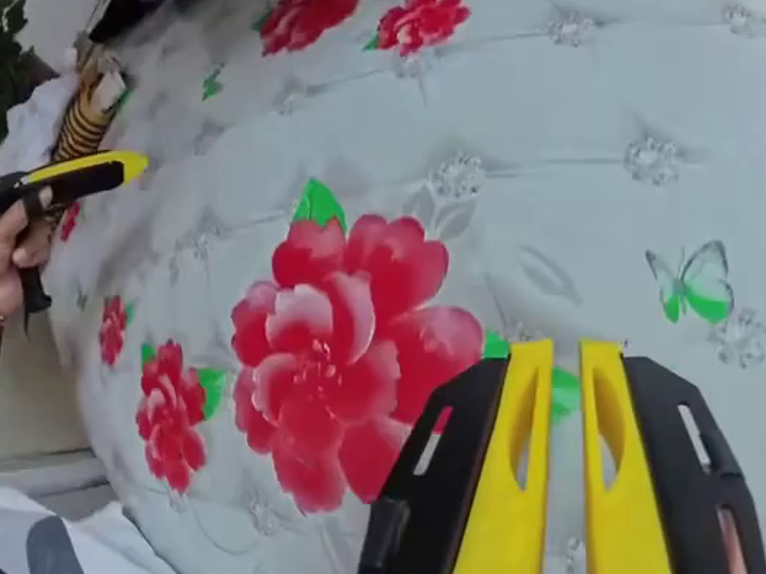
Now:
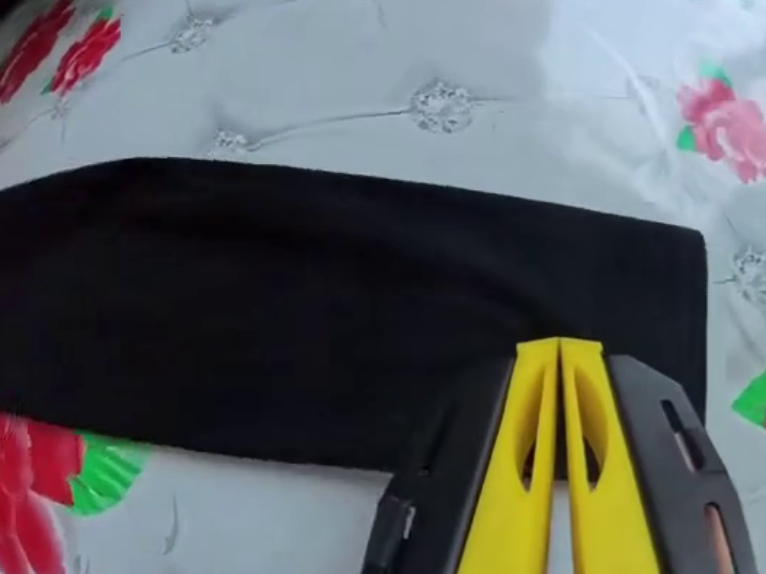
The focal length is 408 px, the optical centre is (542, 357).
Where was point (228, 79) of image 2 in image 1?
[645, 83]
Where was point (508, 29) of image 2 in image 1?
out of view
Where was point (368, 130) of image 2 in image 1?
out of view
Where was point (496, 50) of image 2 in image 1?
out of view
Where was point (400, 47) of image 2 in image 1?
out of view
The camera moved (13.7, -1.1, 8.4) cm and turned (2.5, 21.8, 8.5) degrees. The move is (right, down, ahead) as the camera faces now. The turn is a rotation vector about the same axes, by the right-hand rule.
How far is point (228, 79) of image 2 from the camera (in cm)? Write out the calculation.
Same point in image 1: (645, 83)
Lens distortion: too large to triangulate
Depth by eye ≈ 16.9 cm
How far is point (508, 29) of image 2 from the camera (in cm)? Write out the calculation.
Same point in image 1: out of view, so can't triangulate
Depth by eye ≈ 20.6 cm
